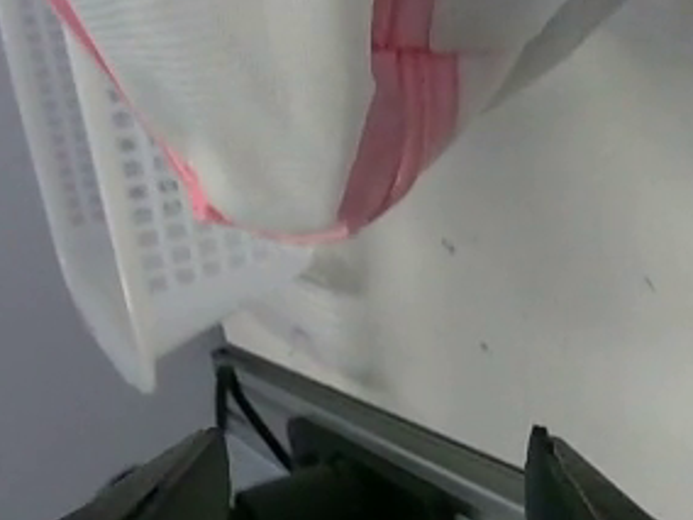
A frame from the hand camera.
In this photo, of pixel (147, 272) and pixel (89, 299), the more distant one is pixel (89, 299).
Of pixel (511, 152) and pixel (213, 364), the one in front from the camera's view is pixel (511, 152).
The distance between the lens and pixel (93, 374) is 74.8 centimeters.
